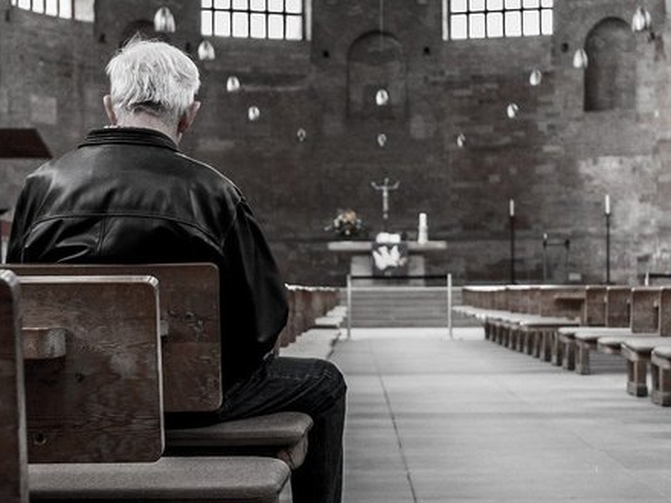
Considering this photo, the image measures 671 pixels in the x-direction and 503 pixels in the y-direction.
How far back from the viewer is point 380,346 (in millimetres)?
15734

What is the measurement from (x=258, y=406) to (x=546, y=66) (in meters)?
23.1

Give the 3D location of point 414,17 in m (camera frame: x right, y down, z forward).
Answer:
(1.35, -4.02, 26.42)

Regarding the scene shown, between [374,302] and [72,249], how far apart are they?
63.6 feet

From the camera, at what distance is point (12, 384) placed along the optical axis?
137 cm

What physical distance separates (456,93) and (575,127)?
86.7 inches

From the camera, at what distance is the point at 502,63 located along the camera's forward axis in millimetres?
26000

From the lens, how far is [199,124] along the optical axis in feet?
82.8

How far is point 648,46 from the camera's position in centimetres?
2403

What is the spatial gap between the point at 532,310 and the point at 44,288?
13.0 meters

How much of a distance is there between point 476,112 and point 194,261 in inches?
917

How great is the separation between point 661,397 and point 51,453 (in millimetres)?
6410

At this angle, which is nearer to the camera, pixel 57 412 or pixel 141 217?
pixel 57 412

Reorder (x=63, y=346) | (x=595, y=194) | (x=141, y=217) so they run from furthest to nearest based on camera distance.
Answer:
(x=595, y=194)
(x=141, y=217)
(x=63, y=346)

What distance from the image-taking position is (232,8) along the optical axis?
86.3 feet

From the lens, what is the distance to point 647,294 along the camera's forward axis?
31.2 feet

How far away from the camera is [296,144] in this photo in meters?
26.0

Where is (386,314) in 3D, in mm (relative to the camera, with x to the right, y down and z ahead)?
(739, 910, 22252)

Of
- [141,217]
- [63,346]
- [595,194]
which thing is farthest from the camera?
[595,194]

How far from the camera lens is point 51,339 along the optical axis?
2.09 m

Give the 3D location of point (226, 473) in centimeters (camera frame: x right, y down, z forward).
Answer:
(-18, 37, 262)
